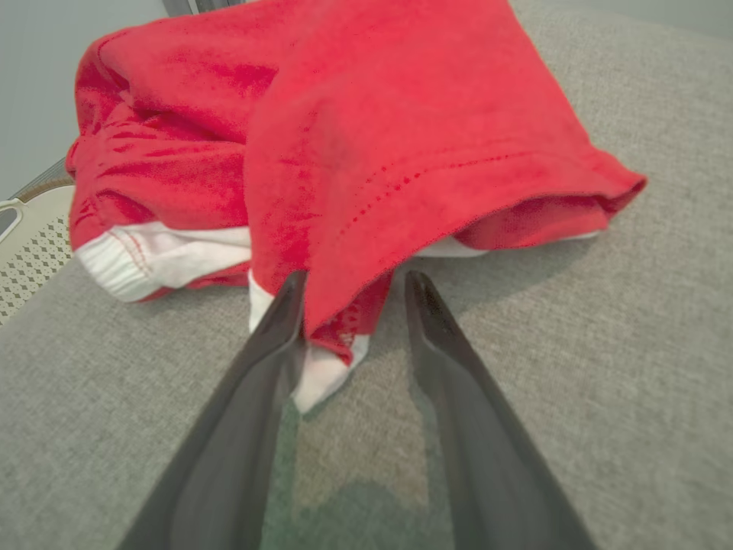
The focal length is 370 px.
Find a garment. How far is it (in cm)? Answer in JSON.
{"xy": [324, 136], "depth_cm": 9.6}
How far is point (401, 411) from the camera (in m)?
0.098
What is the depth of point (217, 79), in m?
0.129
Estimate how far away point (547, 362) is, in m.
0.101
